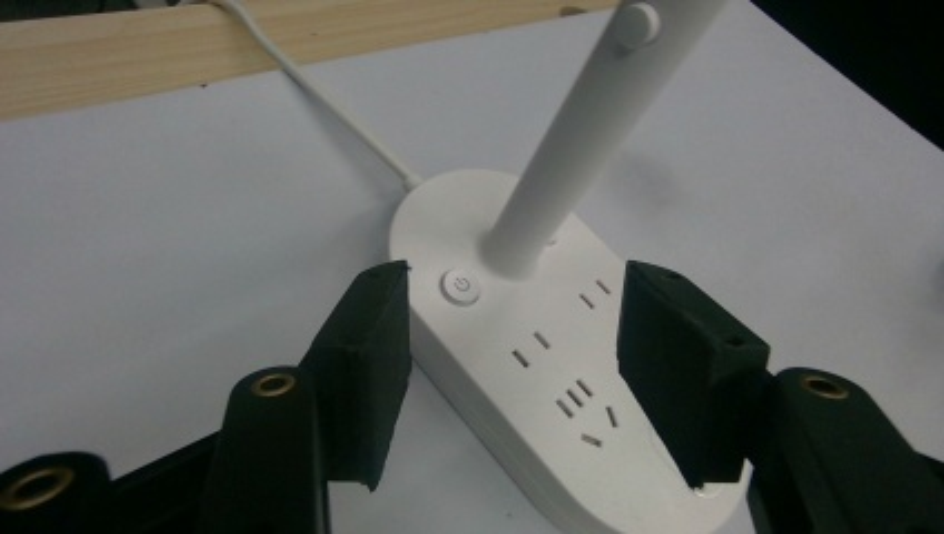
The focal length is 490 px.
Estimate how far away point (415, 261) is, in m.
0.192
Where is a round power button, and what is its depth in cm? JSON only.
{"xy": [461, 288], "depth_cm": 18.8}
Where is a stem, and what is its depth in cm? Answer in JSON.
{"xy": [579, 134], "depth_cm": 14.1}
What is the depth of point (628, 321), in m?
0.100
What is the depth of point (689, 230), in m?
0.303
